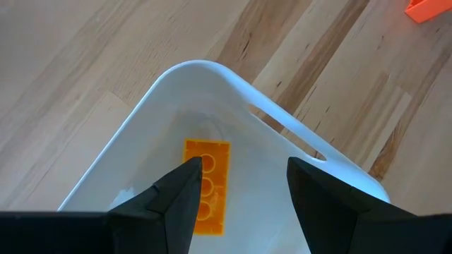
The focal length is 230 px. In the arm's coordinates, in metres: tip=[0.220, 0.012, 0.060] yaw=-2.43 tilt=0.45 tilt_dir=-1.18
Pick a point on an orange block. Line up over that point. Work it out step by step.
Orange block: pixel (212, 151)
Spot straight below the gripper: (226, 159)
Gap right in the picture ~ -0.013 m
Gap up in the picture ~ 0.008 m
Picture right, in the arm's axes = (cos(yaw), sin(yaw)) = (cos(-2.43), sin(-2.43)) = (-0.757, -0.653)
Picture up, in the arm's axes = (-sin(yaw), cos(yaw)) = (0.653, -0.757)
Move = gap right * picture right + gap up * picture up = -0.013 * (-0.757, -0.653) + 0.008 * (0.653, -0.757) = (0.015, 0.002) m
New position = tip + move = (0.220, 0.012) + (0.015, 0.002) = (0.235, 0.014) m
Distance to move = sqrt(0.015**2 + 0.002**2) = 0.015 m
Lined up before moving (within 0.02 m)? 0.015 < 0.02, so yes
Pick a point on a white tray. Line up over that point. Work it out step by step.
White tray: pixel (196, 101)
Spot straight below the gripper: (226, 159)
Gap right in the picture ~ -0.024 m
Gap up in the picture ~ 0.047 m
Picture right, in the arm's axes = (cos(yaw), sin(yaw)) = (cos(-2.43), sin(-2.43)) = (-0.757, -0.653)
Picture up, in the arm's axes = (-sin(yaw), cos(yaw)) = (0.653, -0.757)
Move = gap right * picture right + gap up * picture up = -0.024 * (-0.757, -0.653) + 0.047 * (0.653, -0.757) = (0.049, -0.020) m
New position = tip + move = (0.220, 0.012) + (0.049, -0.020) = (0.269, -0.008) m
Distance to move = sqrt(0.049**2 + (-0.020)**2) = 0.053 m
Lined up before moving (within 0.02 m)? 0.053 >= 0.02, so no
